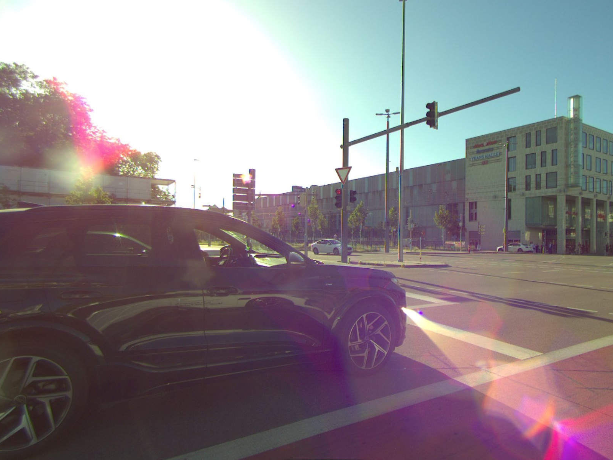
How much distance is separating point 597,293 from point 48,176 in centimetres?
4865

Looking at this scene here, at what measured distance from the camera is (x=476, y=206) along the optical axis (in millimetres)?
70062

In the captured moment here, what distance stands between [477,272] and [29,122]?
5547 centimetres

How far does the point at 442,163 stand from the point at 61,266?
8154cm

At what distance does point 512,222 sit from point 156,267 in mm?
71731

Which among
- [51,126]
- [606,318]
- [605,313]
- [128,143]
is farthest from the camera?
[128,143]

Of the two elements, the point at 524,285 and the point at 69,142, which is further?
the point at 69,142

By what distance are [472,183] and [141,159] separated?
5987cm

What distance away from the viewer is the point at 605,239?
6564cm

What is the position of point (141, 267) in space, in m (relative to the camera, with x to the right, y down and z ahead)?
(-1.26, 0.27, 2.97)

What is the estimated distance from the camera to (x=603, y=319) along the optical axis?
21.1 ft

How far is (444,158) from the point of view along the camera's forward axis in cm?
7677

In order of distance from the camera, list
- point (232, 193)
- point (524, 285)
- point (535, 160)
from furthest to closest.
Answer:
point (535, 160) → point (232, 193) → point (524, 285)

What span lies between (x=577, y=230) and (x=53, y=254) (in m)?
74.5

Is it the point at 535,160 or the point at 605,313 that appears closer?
the point at 605,313

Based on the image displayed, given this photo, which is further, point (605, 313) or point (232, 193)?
point (232, 193)

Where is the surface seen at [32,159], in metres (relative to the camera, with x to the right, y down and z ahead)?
(-32.81, -8.10, 47.23)

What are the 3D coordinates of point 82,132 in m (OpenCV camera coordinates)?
(-28.28, -11.90, 49.57)

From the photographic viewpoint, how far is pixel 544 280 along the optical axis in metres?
11.8

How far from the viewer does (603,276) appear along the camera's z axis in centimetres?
1322

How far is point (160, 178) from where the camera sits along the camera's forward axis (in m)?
49.2

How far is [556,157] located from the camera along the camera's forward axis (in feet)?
192

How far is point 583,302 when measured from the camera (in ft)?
26.4
